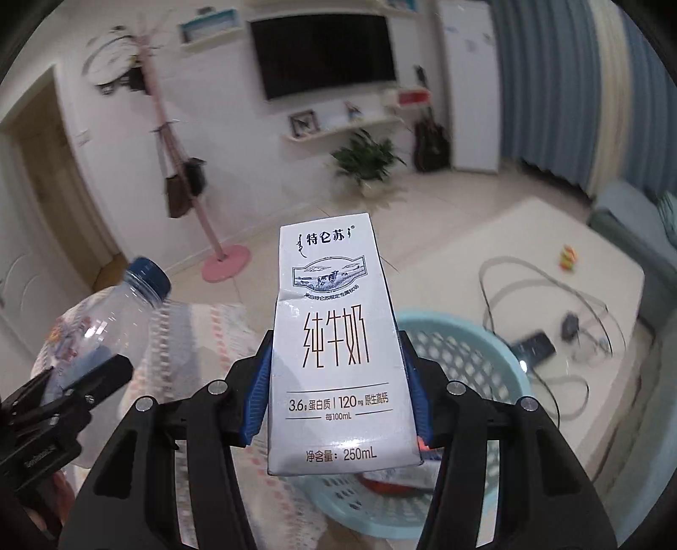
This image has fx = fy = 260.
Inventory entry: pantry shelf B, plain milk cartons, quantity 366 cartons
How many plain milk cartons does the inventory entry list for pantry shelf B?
366 cartons
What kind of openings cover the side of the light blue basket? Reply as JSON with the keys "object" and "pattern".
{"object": "basket", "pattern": "rows of small holes"}
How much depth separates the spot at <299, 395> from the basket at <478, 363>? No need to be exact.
20 cm
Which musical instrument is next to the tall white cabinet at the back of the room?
A dark guitar is next to the white cabinet.
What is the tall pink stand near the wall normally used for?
Hanging coats and bags
